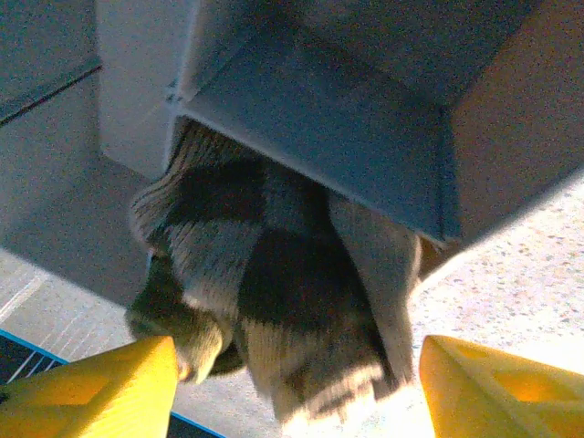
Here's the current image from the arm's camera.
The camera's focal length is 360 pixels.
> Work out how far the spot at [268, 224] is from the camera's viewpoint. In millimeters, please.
101 millimeters
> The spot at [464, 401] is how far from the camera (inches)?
2.8 inches
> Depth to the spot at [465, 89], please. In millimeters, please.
132 millimeters
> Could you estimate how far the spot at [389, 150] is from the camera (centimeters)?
10.6 centimeters
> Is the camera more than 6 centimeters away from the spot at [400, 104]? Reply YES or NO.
YES
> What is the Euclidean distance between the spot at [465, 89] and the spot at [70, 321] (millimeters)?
510 millimeters
